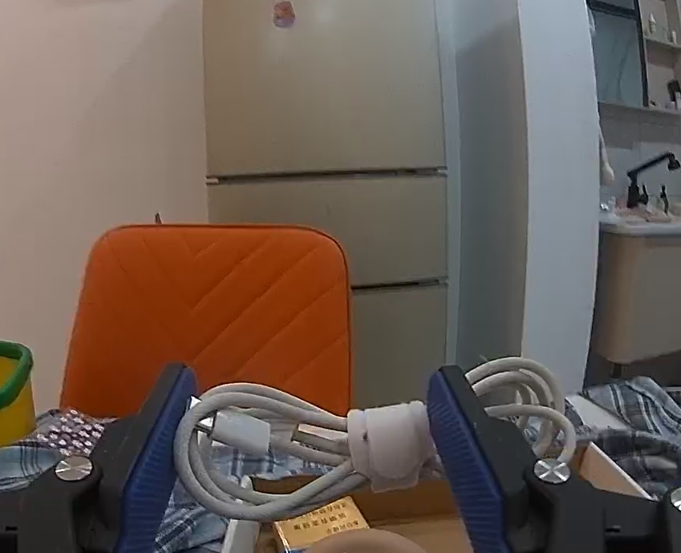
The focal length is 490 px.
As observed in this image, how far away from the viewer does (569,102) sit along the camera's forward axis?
116.4 centimetres

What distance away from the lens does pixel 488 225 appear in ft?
4.747

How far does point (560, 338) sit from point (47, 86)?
5.853 ft

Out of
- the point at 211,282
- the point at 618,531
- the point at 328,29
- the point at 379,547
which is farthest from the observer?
the point at 328,29

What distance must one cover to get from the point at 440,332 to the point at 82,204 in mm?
1171

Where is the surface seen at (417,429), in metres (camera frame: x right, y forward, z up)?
(0.021, 0.129, -0.042)

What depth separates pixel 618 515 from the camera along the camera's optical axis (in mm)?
70

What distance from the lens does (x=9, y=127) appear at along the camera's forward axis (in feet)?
4.413

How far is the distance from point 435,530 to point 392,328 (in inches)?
32.58

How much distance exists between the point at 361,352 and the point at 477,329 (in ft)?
1.959

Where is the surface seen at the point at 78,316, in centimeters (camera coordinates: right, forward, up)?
(-33.4, 56.6, -5.5)

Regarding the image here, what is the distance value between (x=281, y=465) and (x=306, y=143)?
771 mm

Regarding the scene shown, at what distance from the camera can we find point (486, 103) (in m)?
1.372

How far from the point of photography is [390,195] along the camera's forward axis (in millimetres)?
1060

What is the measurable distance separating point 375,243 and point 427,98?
1.126 ft

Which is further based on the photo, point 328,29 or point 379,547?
point 328,29

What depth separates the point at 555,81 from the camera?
114.9 centimetres

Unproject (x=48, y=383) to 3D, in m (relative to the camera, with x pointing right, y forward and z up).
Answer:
(-1.050, 1.537, -0.407)

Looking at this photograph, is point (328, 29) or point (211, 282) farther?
point (328, 29)

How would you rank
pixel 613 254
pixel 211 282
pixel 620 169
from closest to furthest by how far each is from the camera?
pixel 211 282
pixel 613 254
pixel 620 169

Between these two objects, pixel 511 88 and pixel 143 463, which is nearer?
pixel 143 463

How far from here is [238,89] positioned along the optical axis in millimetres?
972

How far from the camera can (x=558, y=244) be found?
1.229 meters
